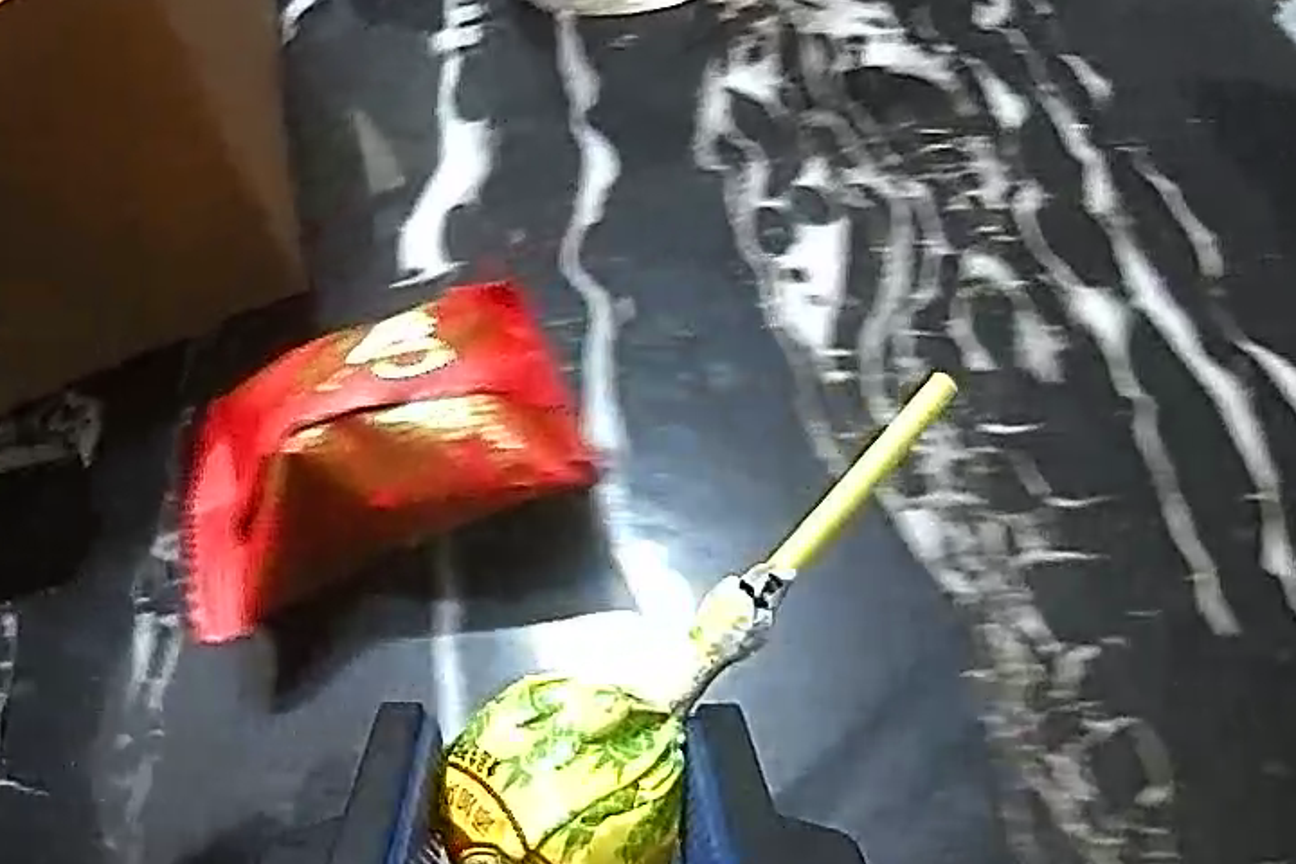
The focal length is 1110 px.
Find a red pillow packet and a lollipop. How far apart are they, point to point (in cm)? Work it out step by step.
Red pillow packet: pixel (377, 438), depth ~ 16.2 cm
Lollipop: pixel (557, 803), depth ~ 10.7 cm
Gap across the image ~ 4.5 cm
Depth gap = 16.2 - 10.7 = 5.5 cm
Distance = sqrt(gap across the image**2 + depth gap**2) = sqrt(4.5**2 + 5.5**2) = 7.1 cm
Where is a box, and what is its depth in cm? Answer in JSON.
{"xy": [65, 186], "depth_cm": 18.8}
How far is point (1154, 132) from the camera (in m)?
0.206
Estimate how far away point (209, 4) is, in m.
0.206
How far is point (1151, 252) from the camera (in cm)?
18.8
